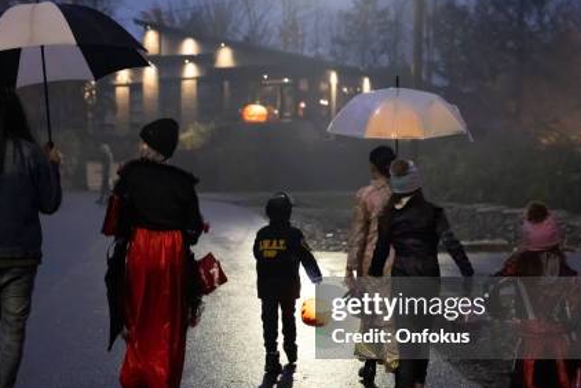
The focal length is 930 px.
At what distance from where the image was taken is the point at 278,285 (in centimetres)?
739

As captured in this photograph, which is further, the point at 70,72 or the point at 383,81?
the point at 383,81

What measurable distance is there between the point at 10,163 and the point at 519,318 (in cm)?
316

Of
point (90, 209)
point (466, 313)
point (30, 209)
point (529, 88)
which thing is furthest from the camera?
point (529, 88)

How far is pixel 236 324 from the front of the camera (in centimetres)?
954

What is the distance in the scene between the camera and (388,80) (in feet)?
186

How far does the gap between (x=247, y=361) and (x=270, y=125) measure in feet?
118

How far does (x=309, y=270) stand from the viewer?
7324 mm

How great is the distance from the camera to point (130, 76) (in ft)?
163

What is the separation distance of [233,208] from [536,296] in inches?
874

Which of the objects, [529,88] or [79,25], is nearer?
[79,25]

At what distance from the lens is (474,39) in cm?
6891

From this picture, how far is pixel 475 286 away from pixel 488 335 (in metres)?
2.33

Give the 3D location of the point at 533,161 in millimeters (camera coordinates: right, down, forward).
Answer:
(5920, -783, 23207)

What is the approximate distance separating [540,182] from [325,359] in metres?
15.3

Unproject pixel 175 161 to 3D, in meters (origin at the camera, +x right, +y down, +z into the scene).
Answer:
(-5.13, -1.45, 41.54)

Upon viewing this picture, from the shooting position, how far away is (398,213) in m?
6.25

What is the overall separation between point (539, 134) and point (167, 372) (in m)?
27.8

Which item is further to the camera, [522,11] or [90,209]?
[522,11]

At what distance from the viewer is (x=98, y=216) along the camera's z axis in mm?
23482

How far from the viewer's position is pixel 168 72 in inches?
1911

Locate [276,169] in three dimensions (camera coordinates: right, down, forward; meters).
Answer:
(-0.64, -1.05, 41.05)

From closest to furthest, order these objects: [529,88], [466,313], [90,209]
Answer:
[466,313]
[90,209]
[529,88]
